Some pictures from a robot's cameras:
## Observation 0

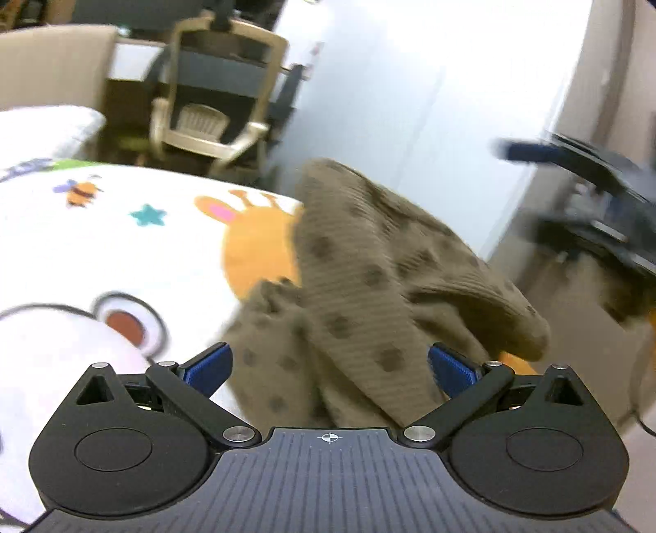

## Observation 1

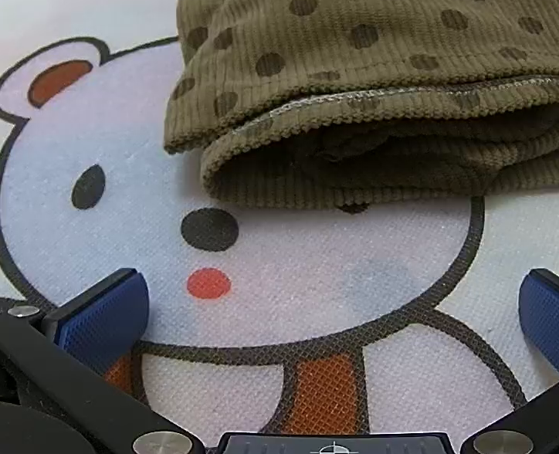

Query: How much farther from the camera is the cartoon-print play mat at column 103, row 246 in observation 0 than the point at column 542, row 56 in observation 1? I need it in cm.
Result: 6.0 centimetres
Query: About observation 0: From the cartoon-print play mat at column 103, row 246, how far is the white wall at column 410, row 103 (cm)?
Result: About 94.5 centimetres
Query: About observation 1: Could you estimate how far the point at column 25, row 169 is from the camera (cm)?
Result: About 20.6 centimetres
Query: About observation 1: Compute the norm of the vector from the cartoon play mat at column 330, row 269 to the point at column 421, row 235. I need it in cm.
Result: About 3.1 centimetres
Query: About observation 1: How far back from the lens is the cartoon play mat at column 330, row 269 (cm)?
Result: About 17.0 centimetres
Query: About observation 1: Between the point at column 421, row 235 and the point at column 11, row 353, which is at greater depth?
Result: The point at column 421, row 235
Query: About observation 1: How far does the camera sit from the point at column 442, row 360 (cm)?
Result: About 14.6 centimetres
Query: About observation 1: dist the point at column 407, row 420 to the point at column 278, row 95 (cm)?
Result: About 10.0 centimetres
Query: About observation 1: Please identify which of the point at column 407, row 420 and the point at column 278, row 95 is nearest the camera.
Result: The point at column 407, row 420
